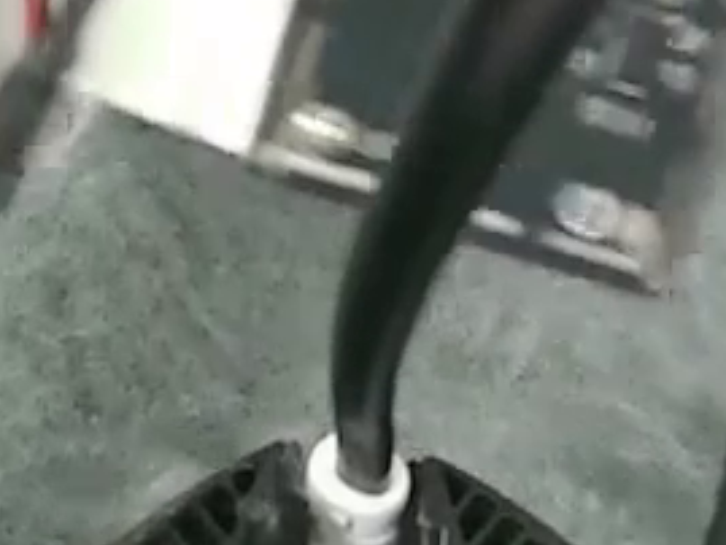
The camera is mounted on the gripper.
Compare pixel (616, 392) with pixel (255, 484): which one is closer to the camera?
pixel (255, 484)
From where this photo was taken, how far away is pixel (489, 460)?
0.217 m
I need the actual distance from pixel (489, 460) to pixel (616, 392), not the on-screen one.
0.026 m
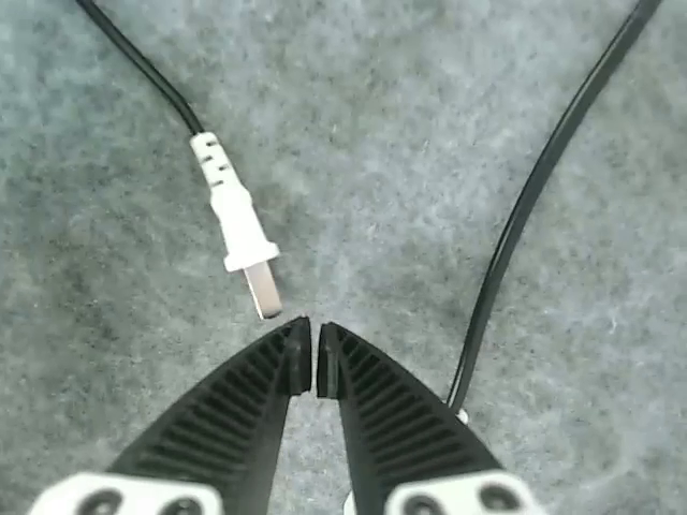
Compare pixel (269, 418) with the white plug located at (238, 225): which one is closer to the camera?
pixel (269, 418)
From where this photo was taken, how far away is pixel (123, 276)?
0.150 m
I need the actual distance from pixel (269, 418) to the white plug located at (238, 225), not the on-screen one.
0.059 m
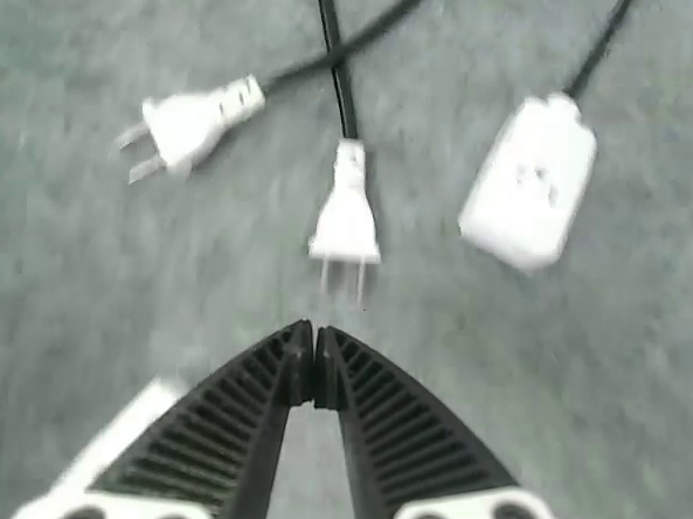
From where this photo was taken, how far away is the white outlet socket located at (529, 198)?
0.168 m
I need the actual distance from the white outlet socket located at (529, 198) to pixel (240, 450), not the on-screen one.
0.122 m
